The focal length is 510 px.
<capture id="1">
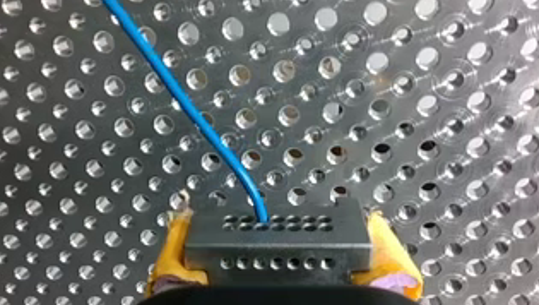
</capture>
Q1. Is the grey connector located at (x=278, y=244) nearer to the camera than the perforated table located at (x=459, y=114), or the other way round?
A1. the grey connector

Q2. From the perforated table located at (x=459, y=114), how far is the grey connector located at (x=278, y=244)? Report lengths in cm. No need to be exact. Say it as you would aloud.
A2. fourteen centimetres

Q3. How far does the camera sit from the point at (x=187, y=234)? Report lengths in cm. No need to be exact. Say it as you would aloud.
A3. twelve centimetres

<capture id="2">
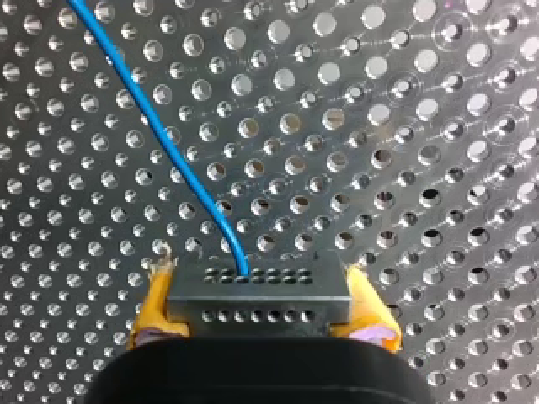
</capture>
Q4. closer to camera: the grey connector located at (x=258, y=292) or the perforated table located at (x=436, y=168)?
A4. the grey connector

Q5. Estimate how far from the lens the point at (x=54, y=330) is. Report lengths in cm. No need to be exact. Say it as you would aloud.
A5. thirty-one centimetres

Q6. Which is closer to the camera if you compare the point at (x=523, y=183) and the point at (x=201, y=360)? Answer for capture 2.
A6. the point at (x=201, y=360)

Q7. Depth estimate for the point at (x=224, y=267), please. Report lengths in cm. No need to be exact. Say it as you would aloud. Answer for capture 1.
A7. eleven centimetres

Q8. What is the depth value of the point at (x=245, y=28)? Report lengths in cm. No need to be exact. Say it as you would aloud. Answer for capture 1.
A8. twenty-two centimetres

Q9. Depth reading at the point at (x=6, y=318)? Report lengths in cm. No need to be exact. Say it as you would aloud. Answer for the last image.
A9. thirty-two centimetres

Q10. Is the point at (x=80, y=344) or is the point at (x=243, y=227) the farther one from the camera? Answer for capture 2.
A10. the point at (x=80, y=344)

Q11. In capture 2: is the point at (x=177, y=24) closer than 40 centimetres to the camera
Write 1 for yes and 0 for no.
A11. 1

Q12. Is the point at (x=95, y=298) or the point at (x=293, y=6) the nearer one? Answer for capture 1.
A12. the point at (x=293, y=6)

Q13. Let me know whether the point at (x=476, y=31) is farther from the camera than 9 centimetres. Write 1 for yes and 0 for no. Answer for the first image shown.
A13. 1

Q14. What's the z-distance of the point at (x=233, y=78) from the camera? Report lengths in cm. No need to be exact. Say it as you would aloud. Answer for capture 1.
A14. twenty-three centimetres

